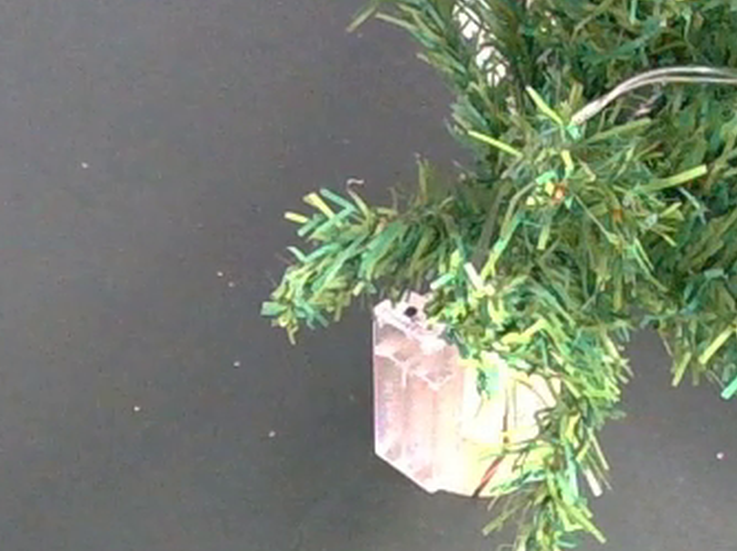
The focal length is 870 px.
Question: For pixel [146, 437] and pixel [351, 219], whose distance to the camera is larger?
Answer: pixel [146, 437]

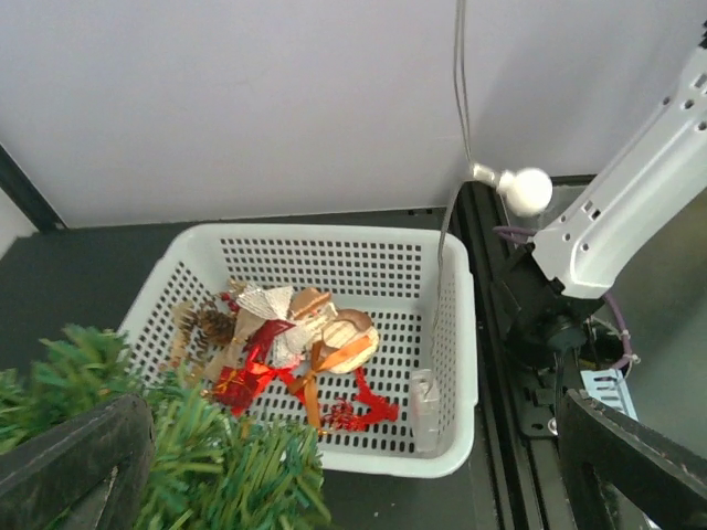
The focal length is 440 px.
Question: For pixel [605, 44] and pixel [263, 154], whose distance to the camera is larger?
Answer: pixel [263, 154]

